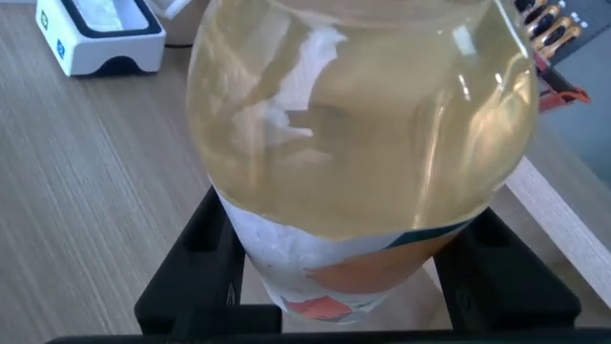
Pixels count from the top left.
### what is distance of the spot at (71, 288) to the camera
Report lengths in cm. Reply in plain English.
From the viewpoint of this photo, the spot at (71, 288) is 18.8 cm away.

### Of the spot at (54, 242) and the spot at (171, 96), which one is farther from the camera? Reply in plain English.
Between the spot at (171, 96) and the spot at (54, 242), the one lying at greater depth is the spot at (171, 96).

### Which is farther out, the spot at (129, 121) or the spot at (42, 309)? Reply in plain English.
Given the spot at (129, 121) and the spot at (42, 309), the farther one from the lens is the spot at (129, 121).

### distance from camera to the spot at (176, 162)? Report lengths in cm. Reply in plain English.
From the lens, the spot at (176, 162) is about 27.2 cm away.

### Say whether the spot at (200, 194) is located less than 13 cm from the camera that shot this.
nope

